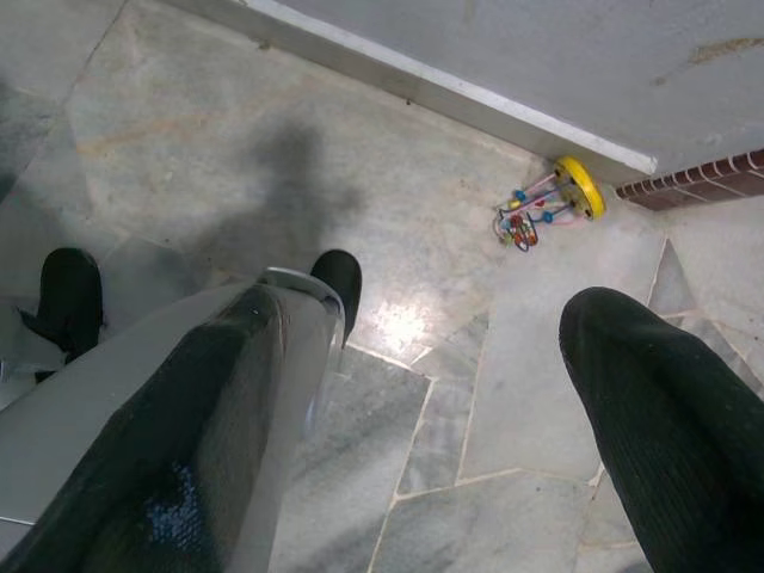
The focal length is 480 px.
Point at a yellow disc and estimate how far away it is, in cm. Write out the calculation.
Pixel: (581, 186)
Edges: (559, 159), (596, 219)
Size in the image = √((596 − 559)² + (219 − 159)²) = 70 px
True size ≈ 8.4 cm
Distance = focal length × true size / size in the image = 480 × 8.4 / 70 = 57.6 cm
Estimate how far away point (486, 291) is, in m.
0.641
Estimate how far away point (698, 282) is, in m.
0.654
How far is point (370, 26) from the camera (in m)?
0.488
